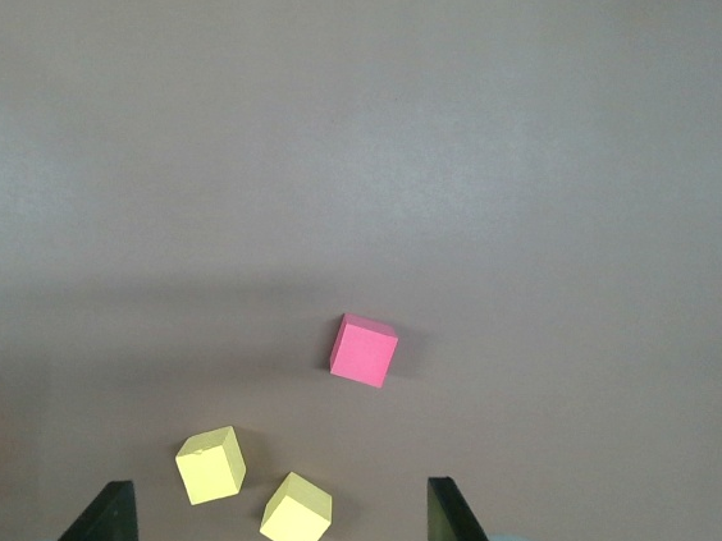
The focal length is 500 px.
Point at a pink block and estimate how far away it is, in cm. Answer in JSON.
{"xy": [368, 342], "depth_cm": 53.7}
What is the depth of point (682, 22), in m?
0.526
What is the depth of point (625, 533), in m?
0.626
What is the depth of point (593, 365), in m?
0.591
